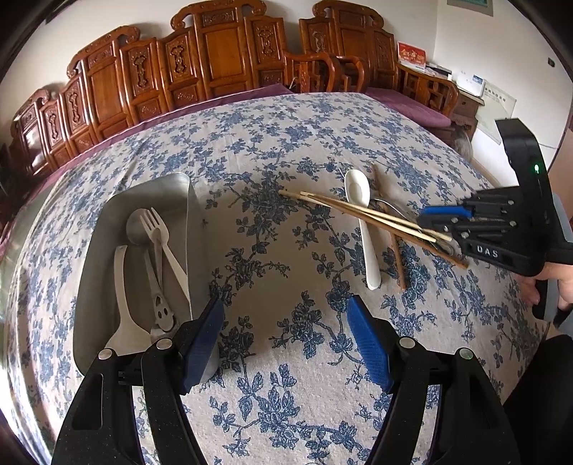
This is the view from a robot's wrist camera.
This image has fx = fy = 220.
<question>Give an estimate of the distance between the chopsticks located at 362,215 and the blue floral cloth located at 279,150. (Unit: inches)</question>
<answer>roughly 7.2 inches</answer>
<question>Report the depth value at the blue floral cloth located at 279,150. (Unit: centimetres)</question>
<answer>roughly 33.4 centimetres</answer>
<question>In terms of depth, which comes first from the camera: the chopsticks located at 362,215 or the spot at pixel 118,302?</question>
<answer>the spot at pixel 118,302</answer>
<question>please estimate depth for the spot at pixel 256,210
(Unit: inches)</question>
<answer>roughly 9.9 inches</answer>
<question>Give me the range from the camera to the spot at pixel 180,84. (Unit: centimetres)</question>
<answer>roughly 84.8 centimetres</answer>
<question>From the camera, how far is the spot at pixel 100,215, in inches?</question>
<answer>roughly 7.3 inches</answer>
